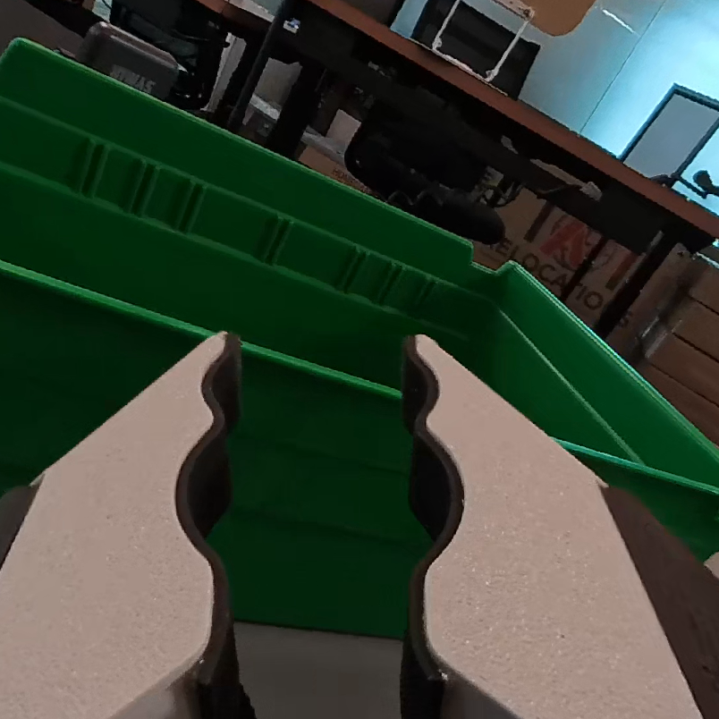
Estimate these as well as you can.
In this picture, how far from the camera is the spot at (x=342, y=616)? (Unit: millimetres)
Approximately 238 mm
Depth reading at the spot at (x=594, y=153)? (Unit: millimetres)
Approximately 1505 mm
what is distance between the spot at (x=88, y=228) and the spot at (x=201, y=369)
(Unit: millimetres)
Approximately 248 mm
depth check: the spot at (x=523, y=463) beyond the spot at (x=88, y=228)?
No
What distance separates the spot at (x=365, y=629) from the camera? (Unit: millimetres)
Approximately 247 mm
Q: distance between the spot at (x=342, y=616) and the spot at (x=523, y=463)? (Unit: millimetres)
Approximately 159 mm
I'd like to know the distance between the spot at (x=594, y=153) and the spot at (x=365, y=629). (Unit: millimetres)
Approximately 1431 mm
